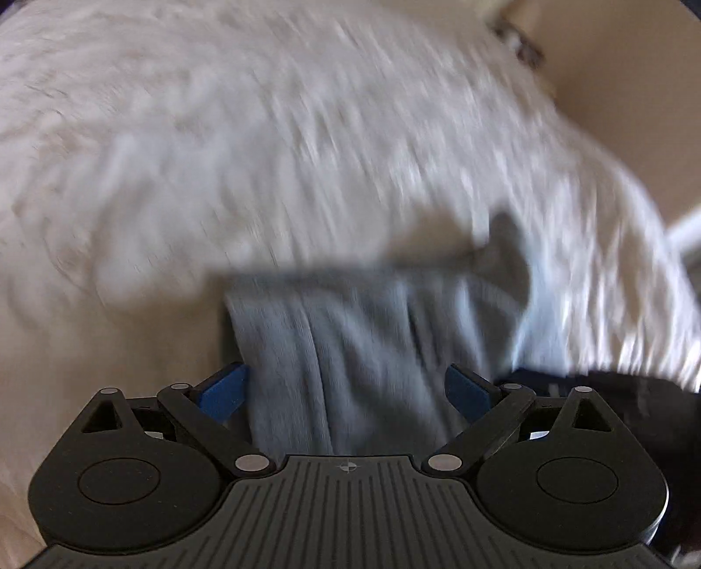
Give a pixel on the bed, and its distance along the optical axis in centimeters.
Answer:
[219, 153], 23.4 centimeters

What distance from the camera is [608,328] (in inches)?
14.14

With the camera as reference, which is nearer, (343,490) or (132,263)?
(343,490)

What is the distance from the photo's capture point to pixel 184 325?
18.5 cm

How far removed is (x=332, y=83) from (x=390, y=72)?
134 mm

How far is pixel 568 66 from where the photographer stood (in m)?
1.303

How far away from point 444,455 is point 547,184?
550 millimetres

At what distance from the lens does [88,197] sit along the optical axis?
6.82 inches

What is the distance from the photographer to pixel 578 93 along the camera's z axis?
1.349 meters

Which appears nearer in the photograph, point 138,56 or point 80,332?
point 80,332

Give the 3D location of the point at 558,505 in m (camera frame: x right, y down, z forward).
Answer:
(0.039, 0.040, 0.043)

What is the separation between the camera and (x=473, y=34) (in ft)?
2.633

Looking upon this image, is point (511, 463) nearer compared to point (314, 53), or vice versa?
point (511, 463)

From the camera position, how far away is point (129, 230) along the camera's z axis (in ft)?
0.604

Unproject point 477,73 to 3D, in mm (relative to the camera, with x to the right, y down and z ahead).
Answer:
(288, -516, 586)

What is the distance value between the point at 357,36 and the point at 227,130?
37.8cm

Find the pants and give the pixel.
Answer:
(351, 350)

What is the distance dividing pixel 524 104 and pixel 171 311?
0.843 m

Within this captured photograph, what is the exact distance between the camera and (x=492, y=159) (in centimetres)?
41.0
